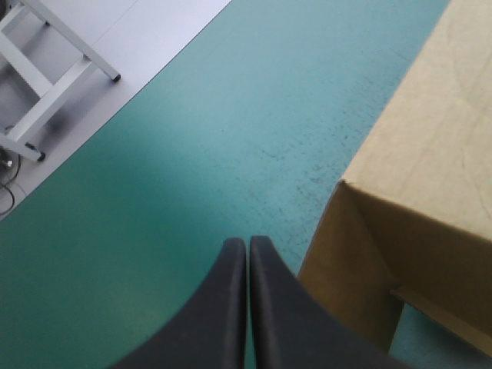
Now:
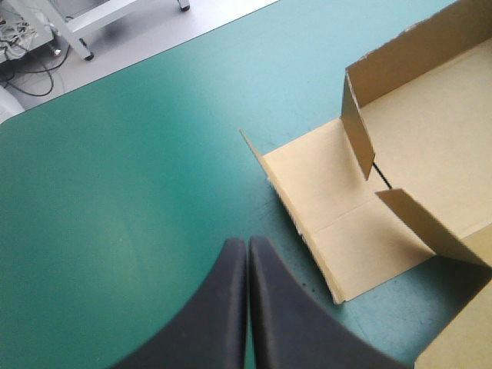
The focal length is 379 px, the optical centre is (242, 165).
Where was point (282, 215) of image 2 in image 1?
hidden
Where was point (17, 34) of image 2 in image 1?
out of view
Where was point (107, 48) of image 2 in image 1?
[56, 142]
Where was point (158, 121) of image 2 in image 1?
[90, 219]
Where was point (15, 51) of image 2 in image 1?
out of view
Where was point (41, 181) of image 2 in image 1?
out of view
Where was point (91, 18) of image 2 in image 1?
[30, 120]
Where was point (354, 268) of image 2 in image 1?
hidden
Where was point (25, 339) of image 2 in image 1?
out of view
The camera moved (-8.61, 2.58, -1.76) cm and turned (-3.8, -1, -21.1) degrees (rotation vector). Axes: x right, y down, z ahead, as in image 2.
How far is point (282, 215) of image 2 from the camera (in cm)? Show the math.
Same point in image 1: hidden, so can't triangulate
Estimated depth ~ 43.8 cm
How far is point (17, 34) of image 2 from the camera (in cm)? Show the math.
Same point in image 1: out of view, so can't triangulate
Estimated depth ~ 175.6 cm
